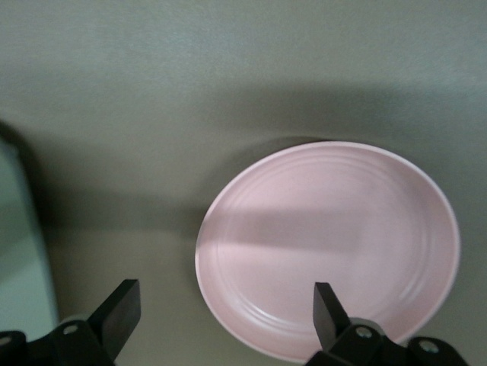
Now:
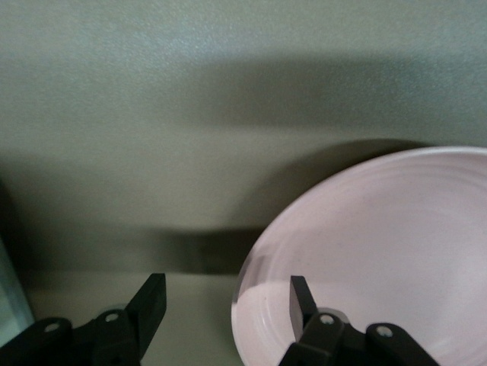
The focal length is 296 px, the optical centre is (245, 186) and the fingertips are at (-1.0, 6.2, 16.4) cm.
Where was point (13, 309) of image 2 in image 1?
[37, 252]
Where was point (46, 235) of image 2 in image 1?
[64, 198]
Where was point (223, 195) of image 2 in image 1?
[193, 172]
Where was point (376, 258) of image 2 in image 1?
[303, 225]
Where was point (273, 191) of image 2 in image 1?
[230, 171]
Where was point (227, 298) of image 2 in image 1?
[193, 251]
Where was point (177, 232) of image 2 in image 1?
[158, 199]
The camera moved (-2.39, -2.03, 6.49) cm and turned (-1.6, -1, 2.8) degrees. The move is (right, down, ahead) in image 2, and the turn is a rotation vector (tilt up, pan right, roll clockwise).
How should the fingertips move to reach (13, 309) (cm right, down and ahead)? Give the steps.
In image 1: (37, 252)
Lens distortion: small
Without the rotation = (37, 252) rotated by (1.6, 1, -2.8) degrees = (49, 252)
Shift in y = 252 - 309 = -57 px
Pixels from centre = 252 - 186 = 66 px
Depth = (focal length × move down - pixels from centre × move ahead) / shift = (296 × (-2.03) - 66 × 6.49) / (-57) = (-600.88 - 428.34) / (-57) = -1029.22 / (-57) = 18.1 cm
Right of the camera ≈ -14.4 cm
Down from the camera ≈ 7.6 cm
From the fingertips = (right, down, depth) - fingertips = (-14.4, 7.6, 18.1) - (-1.0, 6.2, 16.4) = (-13.4, 1.4, 1.7) cm
Would the fingertips close on that exact spot? no
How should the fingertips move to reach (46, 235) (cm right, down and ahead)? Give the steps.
In image 1: (64, 198)
Lens distortion: small
Without the rotation = (64, 198) rotated by (1.6, 1, -2.8) degrees = (72, 198)
Shift in y = 198 - 235 = -37 px
Pixels from centre = 198 - 186 = 12 px
Depth = (focal length × move down - pixels from centre × move ahead) / shift = (296 × (-2.03) - 12 × 6.49) / (-37) = (-600.88 - 77.88) / (-37) = -678.76 / (-37) = 18.3 cm
Right of the camera ≈ -12.5 cm
Down from the camera ≈ 3.1 cm
From the fingertips = (right, down, depth) - fingertips = (-12.5, 3.1, 18.3) - (-1.0, 6.2, 16.4) = (-11.5, -3.1, 1.9) cm
Would the fingertips close on that exact spot? no
